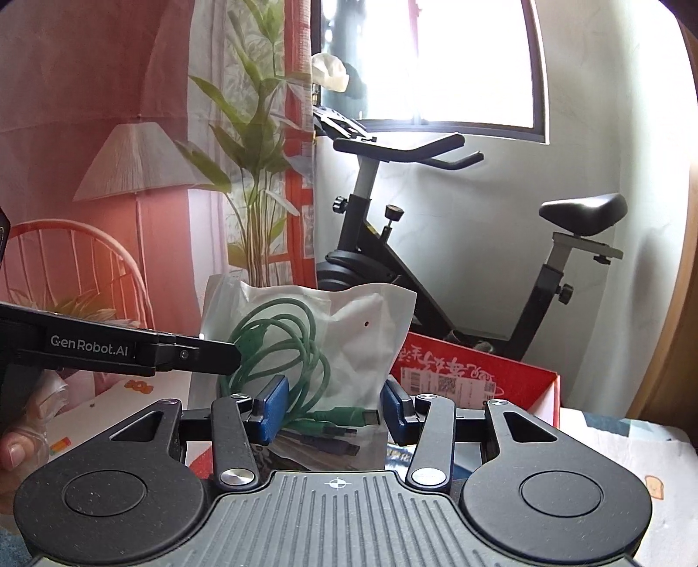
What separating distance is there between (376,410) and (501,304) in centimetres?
106.8

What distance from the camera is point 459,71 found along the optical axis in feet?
3.130

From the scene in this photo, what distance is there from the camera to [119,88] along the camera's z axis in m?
0.347

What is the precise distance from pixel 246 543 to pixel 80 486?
37 millimetres

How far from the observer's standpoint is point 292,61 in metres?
0.640

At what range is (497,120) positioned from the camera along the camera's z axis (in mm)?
966

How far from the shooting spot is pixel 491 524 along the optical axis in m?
0.041

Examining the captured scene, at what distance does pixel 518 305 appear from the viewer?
3.289 feet

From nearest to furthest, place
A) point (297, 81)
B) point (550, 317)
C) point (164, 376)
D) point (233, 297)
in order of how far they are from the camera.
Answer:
point (233, 297), point (164, 376), point (297, 81), point (550, 317)

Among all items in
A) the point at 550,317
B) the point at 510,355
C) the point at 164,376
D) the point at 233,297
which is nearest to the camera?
the point at 233,297

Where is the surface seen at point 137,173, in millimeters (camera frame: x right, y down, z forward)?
(-322, -217, 434)

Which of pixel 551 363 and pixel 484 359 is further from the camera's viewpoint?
pixel 551 363

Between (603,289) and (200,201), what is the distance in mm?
1192

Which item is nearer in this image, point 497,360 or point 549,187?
point 497,360

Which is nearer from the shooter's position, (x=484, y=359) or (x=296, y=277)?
(x=484, y=359)

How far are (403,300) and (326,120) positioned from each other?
804 millimetres

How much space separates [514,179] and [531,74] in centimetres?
47.2

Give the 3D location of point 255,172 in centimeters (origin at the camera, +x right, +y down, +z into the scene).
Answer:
(-17.0, -29.2, 66.2)

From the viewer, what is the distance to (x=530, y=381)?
32.1cm

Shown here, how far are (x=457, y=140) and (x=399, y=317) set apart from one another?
56.1cm

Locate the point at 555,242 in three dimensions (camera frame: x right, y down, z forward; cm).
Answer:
(54.7, -15.3, 65.5)

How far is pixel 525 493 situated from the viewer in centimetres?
4.6

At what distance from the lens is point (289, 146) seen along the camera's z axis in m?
0.723
